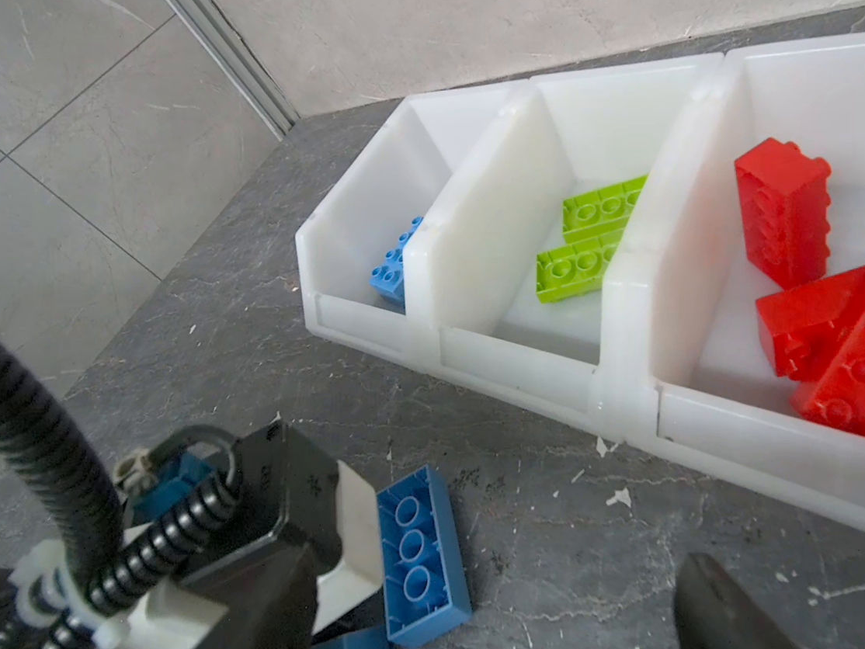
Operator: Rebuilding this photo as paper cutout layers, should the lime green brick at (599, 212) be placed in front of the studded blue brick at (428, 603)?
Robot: no
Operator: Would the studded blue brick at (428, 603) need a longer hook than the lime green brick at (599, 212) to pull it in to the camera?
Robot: no
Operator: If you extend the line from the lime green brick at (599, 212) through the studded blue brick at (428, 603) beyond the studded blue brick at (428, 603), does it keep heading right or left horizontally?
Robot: left
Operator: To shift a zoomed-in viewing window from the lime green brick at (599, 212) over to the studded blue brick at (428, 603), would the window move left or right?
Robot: left
